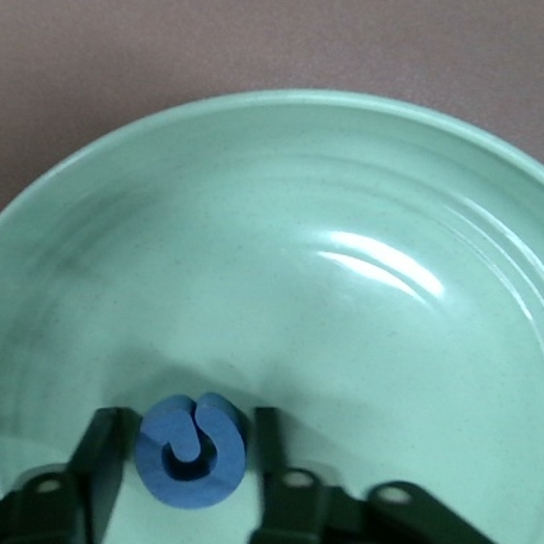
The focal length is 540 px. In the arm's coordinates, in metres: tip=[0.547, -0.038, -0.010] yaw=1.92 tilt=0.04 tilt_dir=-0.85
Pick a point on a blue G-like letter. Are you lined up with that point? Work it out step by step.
Blue G-like letter: pixel (187, 454)
Spot straight below the gripper: (186, 436)
Error right in the image ≈ 0.001 m
Error up in the image ≈ 0.004 m
Image right, in the arm's axes = (cos(yaw), sin(yaw)) = (cos(1.92), sin(1.92)) = (-0.342, 0.940)
Image up, in the arm's axes = (-sin(yaw), cos(yaw)) = (-0.940, -0.342)
Move = error right × image right + error up × image up = 0.001 × (-0.342, 0.940) + 0.004 × (-0.940, -0.342) = (-0.004, 0.000) m
Target = tip + move = (0.547, -0.038) + (-0.004, 0.000) = (0.543, -0.038) m
Distance to move = √((-0.004)² + 0.000²) = 0.004 m
Lined up (within 0.02 m)? 0.004 < 0.02, so yes
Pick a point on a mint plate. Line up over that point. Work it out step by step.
Mint plate: pixel (359, 265)
Spot straight below the gripper: (186, 436)
Error right in the image ≈ 0.048 m
Error up in the image ≈ 0.054 m
Image right, in the arm's axes = (cos(yaw), sin(yaw)) = (cos(1.92), sin(1.92)) = (-0.342, 0.940)
Image up, in the arm's axes = (-sin(yaw), cos(yaw)) = (-0.940, -0.342)
Move = error right × image right + error up × image up = 0.048 × (-0.342, 0.940) + 0.054 × (-0.940, -0.342) = (-0.067, 0.027) m
Target = tip + move = (0.547, -0.038) + (-0.067, 0.027) = (0.480, -0.011) m
Distance to move = √((-0.067)² + 0.027²) = 0.072 m
Lined up before the move (within 0.02 m)? 0.072 ≥ 0.02, so no
